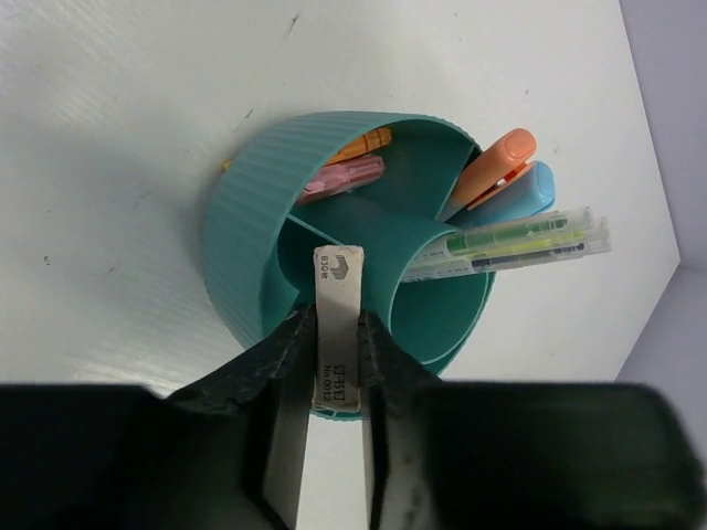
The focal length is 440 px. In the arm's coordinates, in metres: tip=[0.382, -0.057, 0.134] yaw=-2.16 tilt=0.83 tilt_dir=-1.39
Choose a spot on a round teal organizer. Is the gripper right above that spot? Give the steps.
Round teal organizer: pixel (261, 237)
Where the gripper would land: (335, 317)
Gap right in the picture ≈ -0.009 m
Gap up in the picture ≈ 0.023 m
Picture right, in the arm's axes = (cos(yaw), sin(yaw)) = (cos(-2.16), sin(-2.16)) = (-0.556, -0.831)
Picture up, in the arm's axes = (-sin(yaw), cos(yaw)) = (0.831, -0.556)
Move = gap right × picture right + gap up × picture up = -0.009 × (-0.556, -0.831) + 0.023 × (0.831, -0.556) = (0.024, -0.005) m
Target = tip + move = (0.382, -0.057) + (0.024, -0.005) = (0.406, -0.062) m
Length of the move = √(0.024² + (-0.005)²) = 0.025 m
Lined up (within 0.02 m)? 0.025 ≥ 0.02, so no
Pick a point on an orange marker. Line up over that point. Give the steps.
Orange marker: pixel (502, 165)
Where the gripper would land: (335, 317)
Gap right in the picture ≈ 0.084 m
Gap up in the picture ≈ 0.047 m
Picture right, in the arm's axes = (cos(yaw), sin(yaw)) = (cos(-2.16), sin(-2.16)) = (-0.556, -0.831)
Picture up, in the arm's axes = (-sin(yaw), cos(yaw)) = (0.831, -0.556)
Move = gap right × picture right + gap up × picture up = 0.084 × (-0.556, -0.831) + 0.047 × (0.831, -0.556) = (-0.008, -0.096) m
Target = tip + move = (0.382, -0.057) + (-0.008, -0.096) = (0.374, -0.153) m
Length of the move = √((-0.008)² + (-0.096)²) = 0.096 m
Lined up before the move (within 0.02 m)? 0.096 ≥ 0.02, so no
